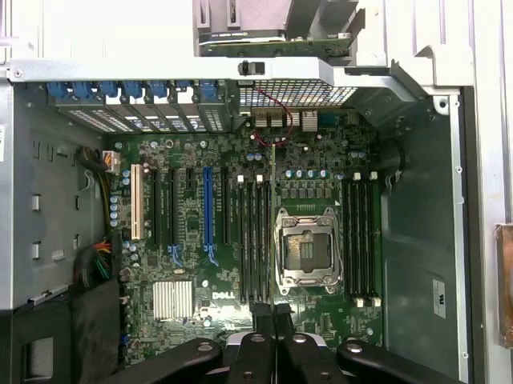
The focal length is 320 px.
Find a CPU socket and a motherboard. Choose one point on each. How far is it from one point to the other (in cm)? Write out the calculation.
CPU socket: at (307, 239), depth: about 37.4 cm
Motherboard: at (230, 222), depth: about 37.4 cm
Gap across the image: about 9.3 cm
Depth gap = 37.4 - 37.4 = 0.0 cm
Total distance = sqrt(gap across the image^2 + depth gap^2) = sqrt(9.3^2 + 0.0^2) = 9.3 cm
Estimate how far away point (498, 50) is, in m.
0.416
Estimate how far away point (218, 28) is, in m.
0.390
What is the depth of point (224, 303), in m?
0.370
